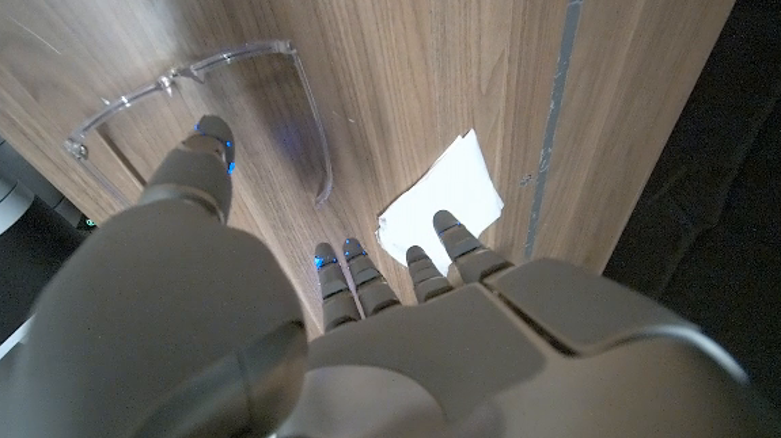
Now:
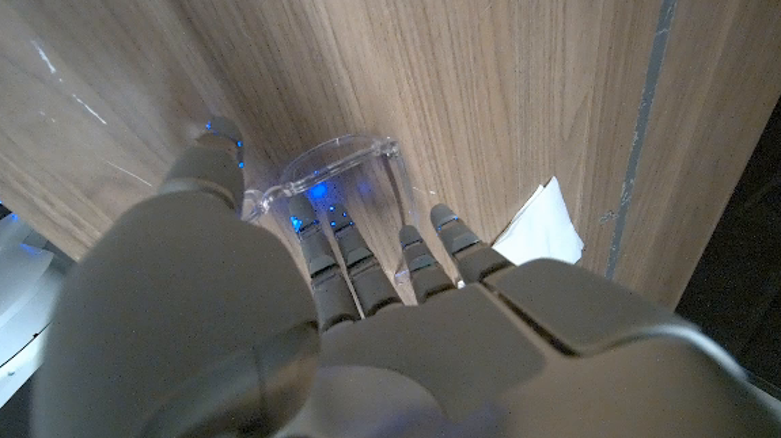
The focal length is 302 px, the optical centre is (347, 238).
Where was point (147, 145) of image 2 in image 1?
[53, 9]
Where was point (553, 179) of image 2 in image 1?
[471, 132]
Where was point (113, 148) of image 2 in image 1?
[16, 4]
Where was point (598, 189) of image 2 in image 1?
[516, 151]
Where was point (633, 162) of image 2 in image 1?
[550, 130]
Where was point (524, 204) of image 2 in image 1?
[443, 151]
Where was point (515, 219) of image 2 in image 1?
[434, 165]
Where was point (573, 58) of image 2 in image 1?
[489, 11]
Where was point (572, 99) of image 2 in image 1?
[488, 53]
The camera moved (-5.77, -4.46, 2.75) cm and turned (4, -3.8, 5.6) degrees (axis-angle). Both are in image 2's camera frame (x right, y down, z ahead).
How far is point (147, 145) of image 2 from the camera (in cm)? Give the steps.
Same point in image 1: (53, 9)
Lens distortion: small, but non-square pixels can throw off triangulation
Estimated depth: about 16.1 cm
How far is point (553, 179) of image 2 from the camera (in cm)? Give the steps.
Same point in image 1: (471, 132)
Lens distortion: small, but non-square pixels can throw off triangulation
Estimated depth: about 30.2 cm
